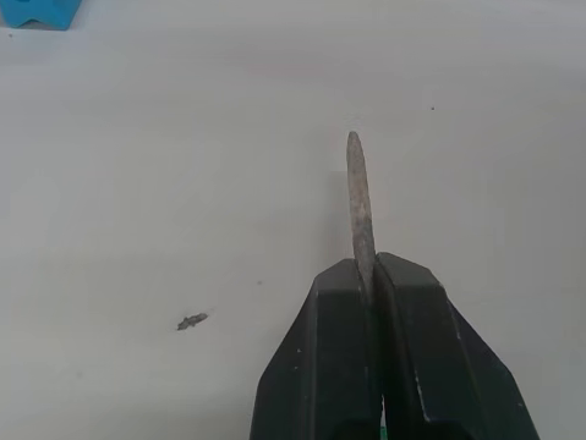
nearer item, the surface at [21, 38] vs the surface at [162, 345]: the surface at [162, 345]
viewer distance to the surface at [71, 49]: 7 in
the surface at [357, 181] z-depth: 5 in
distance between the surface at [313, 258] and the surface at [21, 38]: 5 in
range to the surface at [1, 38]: 7 in
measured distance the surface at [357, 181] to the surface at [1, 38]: 5 in
